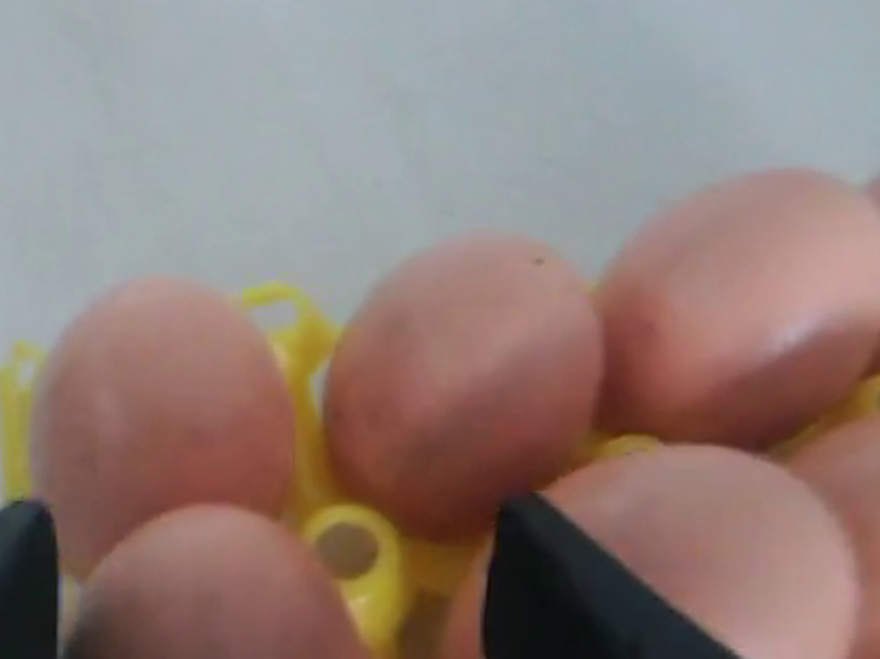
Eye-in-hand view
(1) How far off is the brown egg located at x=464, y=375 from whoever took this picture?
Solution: approximately 15.9 cm
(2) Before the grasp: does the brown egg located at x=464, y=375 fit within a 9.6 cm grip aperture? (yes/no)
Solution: yes
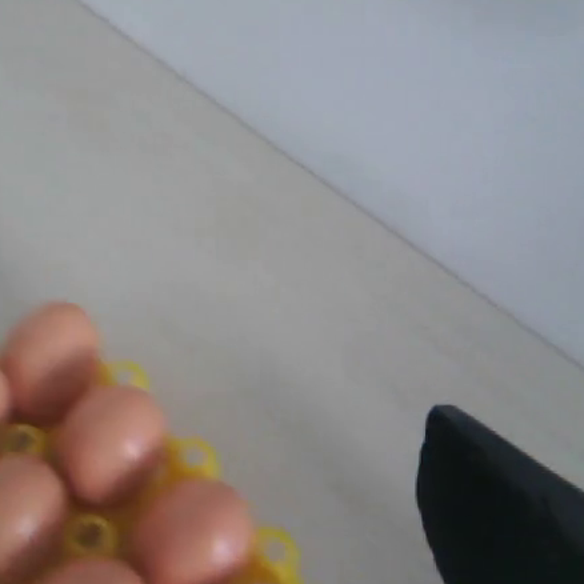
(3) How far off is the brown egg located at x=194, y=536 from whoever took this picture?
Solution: approximately 21.9 cm
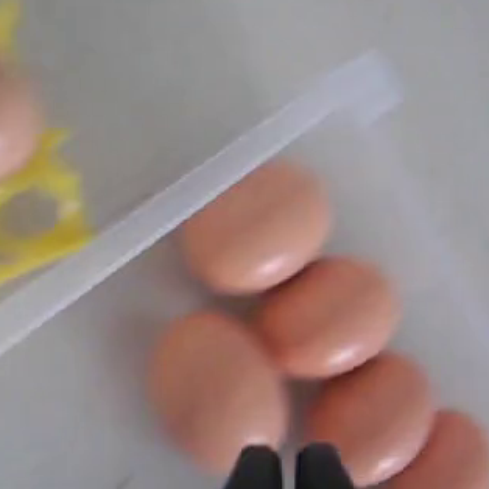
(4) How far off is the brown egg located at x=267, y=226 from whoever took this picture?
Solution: approximately 24.8 cm
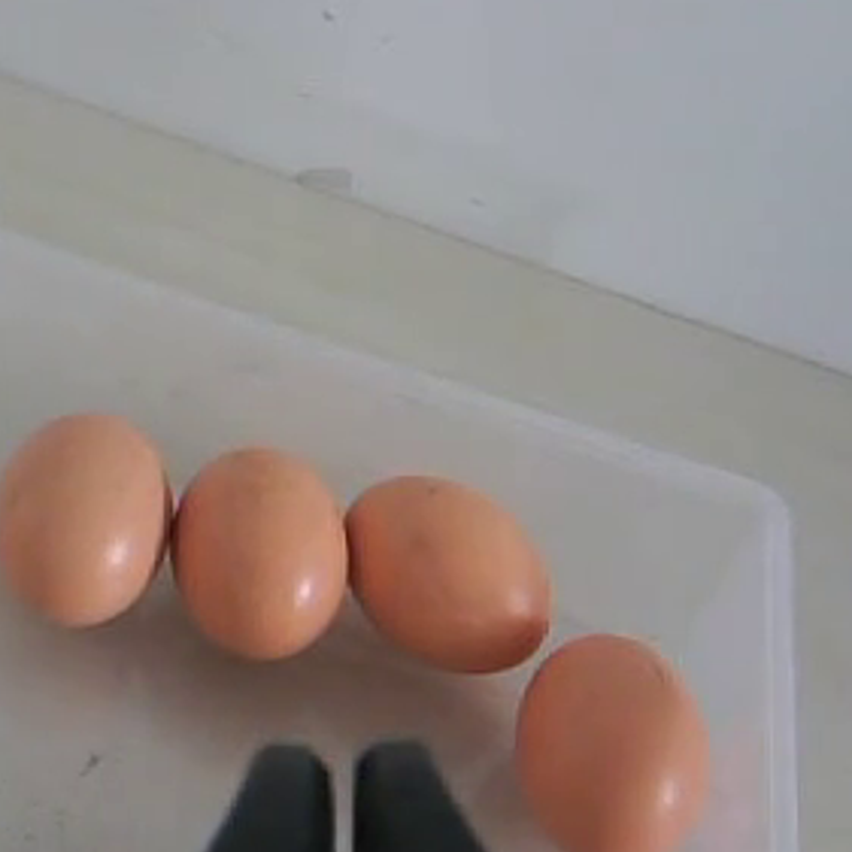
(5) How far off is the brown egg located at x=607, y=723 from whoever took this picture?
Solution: approximately 33.3 cm
